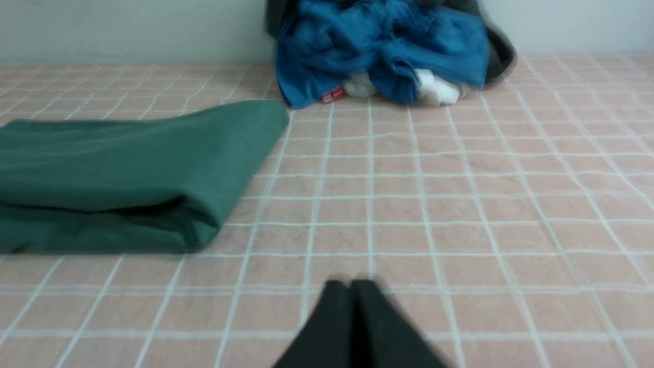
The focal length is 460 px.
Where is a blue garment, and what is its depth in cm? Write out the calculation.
Location: (387, 37)
Opposite edges: (277, 54), (488, 54)
Size in pixels = 488 - 277 = 211 px
Physical size: about 27.2 cm
Distance from the camera = focal length * physical size / size in pixels = 460 * 27.2 / 211 = 59.3 cm
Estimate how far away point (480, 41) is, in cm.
58.1
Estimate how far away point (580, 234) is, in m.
0.375
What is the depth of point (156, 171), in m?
0.378
